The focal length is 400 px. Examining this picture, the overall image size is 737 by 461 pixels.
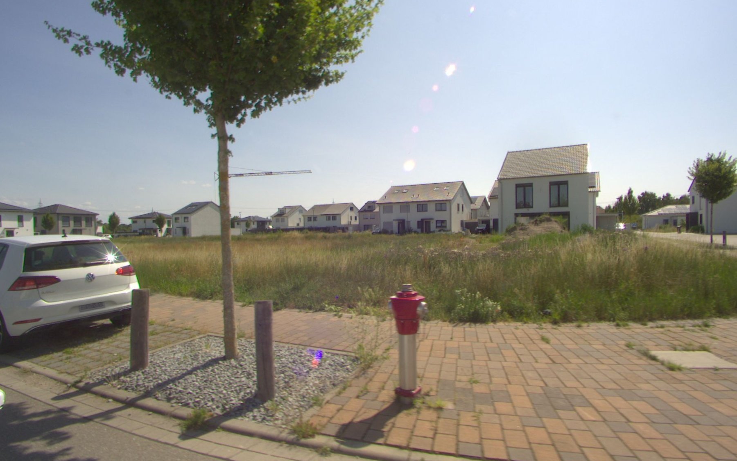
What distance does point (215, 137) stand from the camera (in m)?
4.32

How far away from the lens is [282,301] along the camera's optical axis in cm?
751

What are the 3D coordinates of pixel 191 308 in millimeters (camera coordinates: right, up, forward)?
(-3331, -1413, 7481)

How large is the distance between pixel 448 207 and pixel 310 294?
63.3 meters

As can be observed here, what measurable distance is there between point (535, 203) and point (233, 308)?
3746 centimetres

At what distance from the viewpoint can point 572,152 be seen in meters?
42.0

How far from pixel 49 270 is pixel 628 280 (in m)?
8.91

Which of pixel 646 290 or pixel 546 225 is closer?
pixel 646 290

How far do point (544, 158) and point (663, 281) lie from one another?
1517 inches

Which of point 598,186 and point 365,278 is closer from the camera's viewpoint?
point 365,278

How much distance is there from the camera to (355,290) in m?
7.84

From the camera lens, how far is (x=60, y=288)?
206 inches

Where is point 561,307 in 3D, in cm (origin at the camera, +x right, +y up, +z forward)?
(295, -114, 619)

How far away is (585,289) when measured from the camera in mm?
6824

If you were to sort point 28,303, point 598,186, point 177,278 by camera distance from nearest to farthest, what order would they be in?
point 28,303
point 177,278
point 598,186

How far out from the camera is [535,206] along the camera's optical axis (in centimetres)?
3962

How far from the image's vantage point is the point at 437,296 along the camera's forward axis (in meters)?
7.45

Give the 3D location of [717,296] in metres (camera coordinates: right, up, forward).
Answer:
(5.60, -1.02, 6.56)

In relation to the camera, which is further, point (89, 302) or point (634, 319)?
point (634, 319)

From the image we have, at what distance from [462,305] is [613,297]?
8.29 feet

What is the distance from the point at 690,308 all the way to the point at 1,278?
9817 mm

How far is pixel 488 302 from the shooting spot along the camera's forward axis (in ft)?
21.0

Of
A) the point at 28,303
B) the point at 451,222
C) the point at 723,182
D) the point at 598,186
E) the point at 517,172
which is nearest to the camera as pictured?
the point at 28,303
